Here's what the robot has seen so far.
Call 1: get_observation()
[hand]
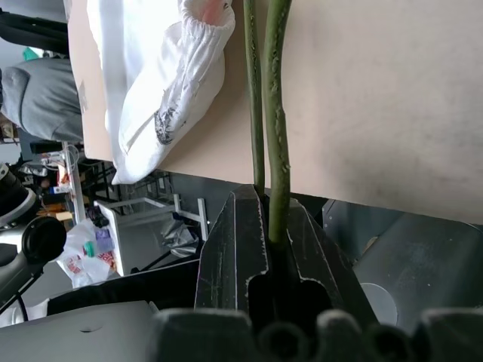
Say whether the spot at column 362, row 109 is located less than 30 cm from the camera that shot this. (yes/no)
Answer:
Yes.
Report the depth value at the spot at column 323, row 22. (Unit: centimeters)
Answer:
11.5 cm.
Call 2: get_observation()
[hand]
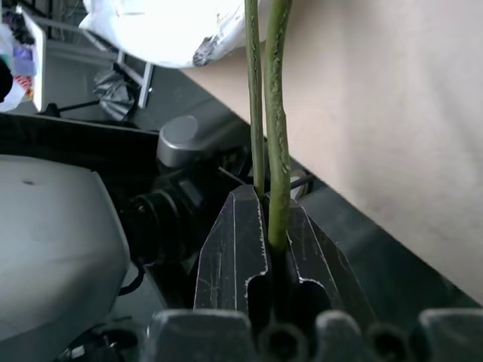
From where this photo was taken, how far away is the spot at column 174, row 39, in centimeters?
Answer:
19.8 cm.
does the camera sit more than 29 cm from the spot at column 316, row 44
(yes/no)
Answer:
No.
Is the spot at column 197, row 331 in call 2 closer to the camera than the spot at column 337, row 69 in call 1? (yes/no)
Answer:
Yes.
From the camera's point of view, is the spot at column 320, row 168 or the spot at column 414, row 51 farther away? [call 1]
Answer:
The spot at column 320, row 168.
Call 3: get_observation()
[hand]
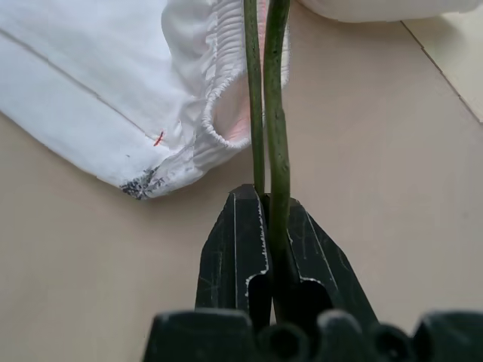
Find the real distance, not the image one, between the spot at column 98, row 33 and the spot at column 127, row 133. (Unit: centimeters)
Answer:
7.7 cm.
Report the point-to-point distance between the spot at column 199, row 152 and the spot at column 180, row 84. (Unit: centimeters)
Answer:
8.6 cm.
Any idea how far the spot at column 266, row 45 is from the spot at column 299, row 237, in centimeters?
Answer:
4.3 cm.
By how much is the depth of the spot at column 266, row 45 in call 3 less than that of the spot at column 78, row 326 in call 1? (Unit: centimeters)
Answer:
18.6 cm.
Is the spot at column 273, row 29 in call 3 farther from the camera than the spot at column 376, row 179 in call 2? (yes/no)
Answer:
No.
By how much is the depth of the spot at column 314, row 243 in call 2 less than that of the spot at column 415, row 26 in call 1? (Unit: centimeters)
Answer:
2.5 cm.
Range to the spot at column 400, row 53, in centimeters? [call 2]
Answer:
11.3 cm.
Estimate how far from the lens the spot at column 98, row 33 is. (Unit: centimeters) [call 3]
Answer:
18.7 cm.
